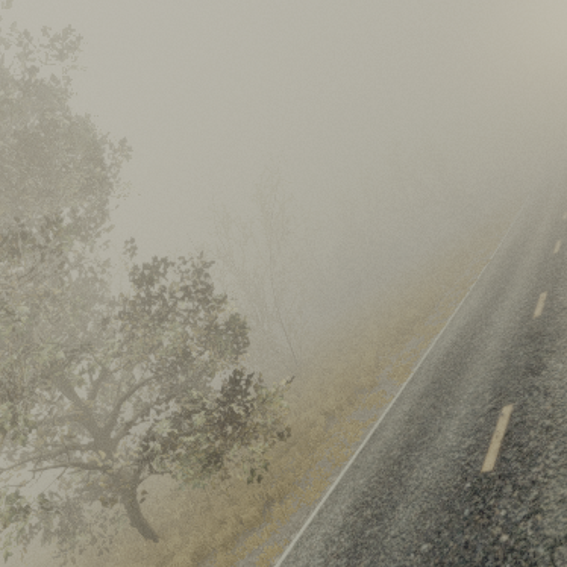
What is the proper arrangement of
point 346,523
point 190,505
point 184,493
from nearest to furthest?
1. point 346,523
2. point 190,505
3. point 184,493

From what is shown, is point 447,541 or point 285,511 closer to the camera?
point 447,541

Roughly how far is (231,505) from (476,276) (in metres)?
15.3

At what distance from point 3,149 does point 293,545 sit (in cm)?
1024

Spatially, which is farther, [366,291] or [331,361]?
[366,291]

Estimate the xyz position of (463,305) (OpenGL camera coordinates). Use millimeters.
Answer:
(6489, -862, -17402)

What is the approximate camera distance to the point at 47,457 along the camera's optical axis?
1175 cm

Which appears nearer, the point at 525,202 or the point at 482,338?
the point at 482,338

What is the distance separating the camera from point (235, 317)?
13.4 m

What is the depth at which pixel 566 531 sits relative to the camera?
4.58m

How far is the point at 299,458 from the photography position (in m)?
12.1

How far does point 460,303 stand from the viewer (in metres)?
18.1

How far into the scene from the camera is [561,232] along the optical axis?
18.2m

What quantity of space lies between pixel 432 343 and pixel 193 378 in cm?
796

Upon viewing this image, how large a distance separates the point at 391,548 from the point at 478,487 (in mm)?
1368

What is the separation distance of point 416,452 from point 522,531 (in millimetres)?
3350

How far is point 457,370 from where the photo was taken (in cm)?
1097

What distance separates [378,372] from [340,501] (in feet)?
27.6

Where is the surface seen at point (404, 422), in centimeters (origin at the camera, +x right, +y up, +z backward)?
(256, -297, -1007)

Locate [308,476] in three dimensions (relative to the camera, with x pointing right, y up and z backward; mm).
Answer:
(595, -4539, -11027)

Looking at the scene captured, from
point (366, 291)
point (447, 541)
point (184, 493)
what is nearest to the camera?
point (447, 541)
